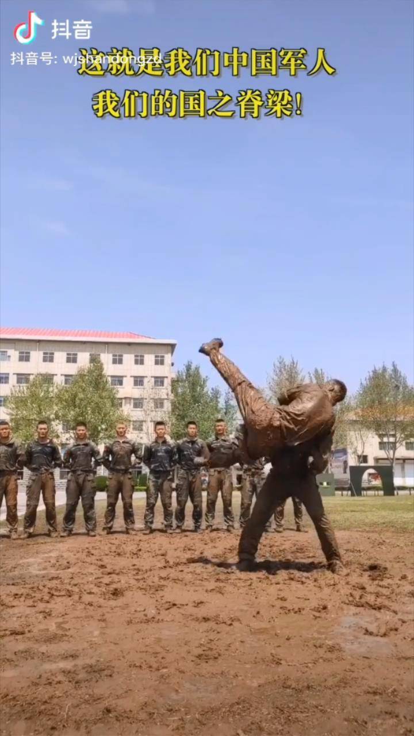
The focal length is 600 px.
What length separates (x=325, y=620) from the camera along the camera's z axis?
20.0 ft

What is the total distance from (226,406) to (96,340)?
21.2 meters

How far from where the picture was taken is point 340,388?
809 centimetres

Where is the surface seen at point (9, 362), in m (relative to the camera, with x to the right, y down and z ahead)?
(-21.49, -0.59, 65.69)

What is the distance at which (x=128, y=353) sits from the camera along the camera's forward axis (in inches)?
2625

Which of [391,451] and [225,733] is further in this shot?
[391,451]

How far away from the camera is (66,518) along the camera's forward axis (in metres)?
13.0

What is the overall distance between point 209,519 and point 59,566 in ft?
17.2

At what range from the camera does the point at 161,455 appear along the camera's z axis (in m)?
13.4

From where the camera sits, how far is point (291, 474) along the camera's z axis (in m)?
8.26

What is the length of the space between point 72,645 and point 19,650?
452 mm

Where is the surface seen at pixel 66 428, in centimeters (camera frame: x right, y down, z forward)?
(-1313, 567, 5638)

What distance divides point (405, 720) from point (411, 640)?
1635 millimetres

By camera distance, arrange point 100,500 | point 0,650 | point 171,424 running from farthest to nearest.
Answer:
point 171,424
point 100,500
point 0,650

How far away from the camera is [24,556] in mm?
10258

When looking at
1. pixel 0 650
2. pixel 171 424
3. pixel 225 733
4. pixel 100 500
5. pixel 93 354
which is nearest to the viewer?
pixel 225 733

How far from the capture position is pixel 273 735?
3.80 m

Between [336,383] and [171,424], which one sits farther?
[171,424]

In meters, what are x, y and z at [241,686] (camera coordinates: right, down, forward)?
(0.25, 2.36, 4.47)

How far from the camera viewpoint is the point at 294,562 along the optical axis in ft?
29.5

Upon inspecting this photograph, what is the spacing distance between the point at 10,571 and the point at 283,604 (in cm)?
430

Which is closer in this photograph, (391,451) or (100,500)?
(100,500)

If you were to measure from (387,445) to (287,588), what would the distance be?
51.4 metres
